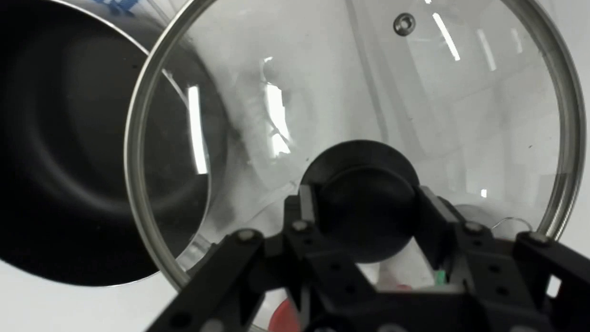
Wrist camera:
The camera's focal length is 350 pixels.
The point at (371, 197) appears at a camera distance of 15.2 cm.
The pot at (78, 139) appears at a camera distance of 37.9 cm.
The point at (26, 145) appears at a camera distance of 37.0 cm.
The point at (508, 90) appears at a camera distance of 33.7 cm.
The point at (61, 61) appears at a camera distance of 34.8 cm.
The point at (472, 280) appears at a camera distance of 9.2 cm.
